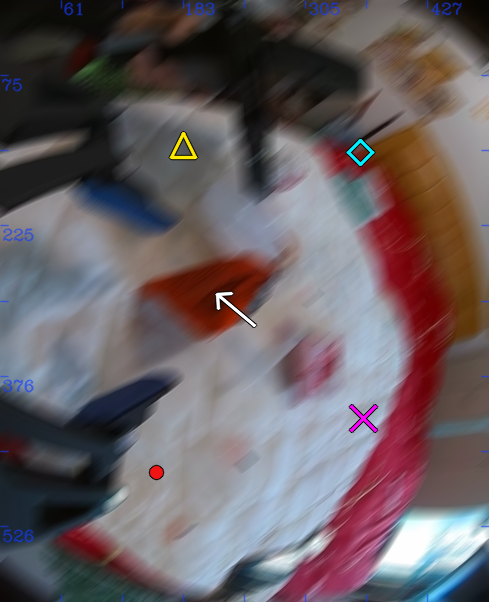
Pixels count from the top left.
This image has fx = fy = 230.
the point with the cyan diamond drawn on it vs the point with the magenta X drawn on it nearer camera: The point with the magenta X drawn on it.
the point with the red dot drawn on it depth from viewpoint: 12.4 cm.
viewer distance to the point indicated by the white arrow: 13.2 cm.
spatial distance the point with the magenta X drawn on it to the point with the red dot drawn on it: 39.0 cm.
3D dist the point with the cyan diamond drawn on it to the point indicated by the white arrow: 188.4 cm.
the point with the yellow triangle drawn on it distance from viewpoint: 20.5 cm.
